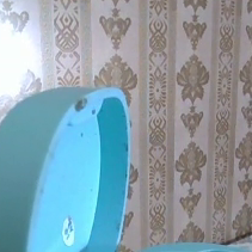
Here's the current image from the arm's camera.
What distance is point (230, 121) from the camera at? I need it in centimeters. 78.7 centimeters.
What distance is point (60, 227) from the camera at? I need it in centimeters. 8.4 centimeters.
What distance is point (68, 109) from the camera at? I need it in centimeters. 6.4 centimeters.
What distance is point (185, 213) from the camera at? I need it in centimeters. 75.3 centimeters.
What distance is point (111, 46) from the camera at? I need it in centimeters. 63.1 centimeters.
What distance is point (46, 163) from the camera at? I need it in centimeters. 5.5 centimeters.
